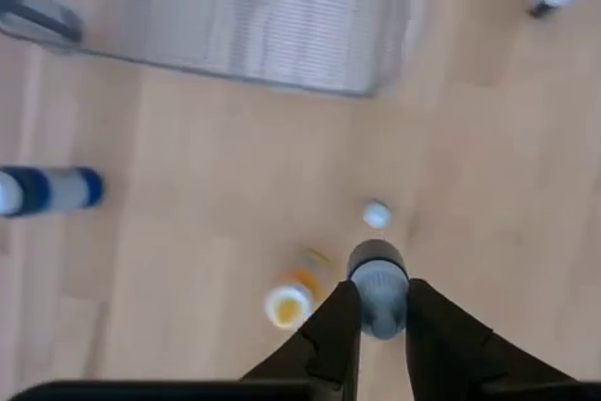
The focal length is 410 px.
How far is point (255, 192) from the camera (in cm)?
33.3
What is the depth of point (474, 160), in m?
0.323
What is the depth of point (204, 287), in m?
0.347
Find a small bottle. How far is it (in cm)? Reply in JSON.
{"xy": [6, 190], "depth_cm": 24.2}
